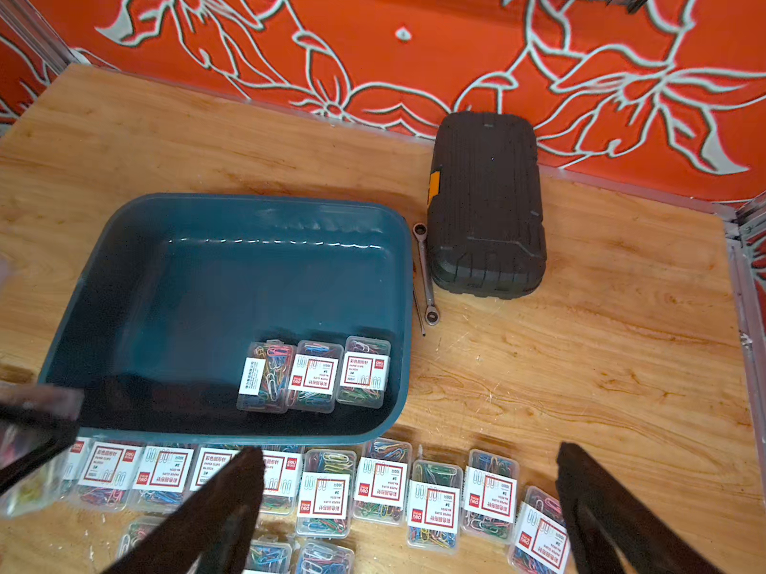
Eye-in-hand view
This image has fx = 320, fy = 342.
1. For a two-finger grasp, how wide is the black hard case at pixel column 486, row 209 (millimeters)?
142 millimeters.
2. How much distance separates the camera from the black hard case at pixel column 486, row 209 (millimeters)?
401 millimeters.
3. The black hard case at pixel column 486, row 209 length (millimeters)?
251 millimeters.
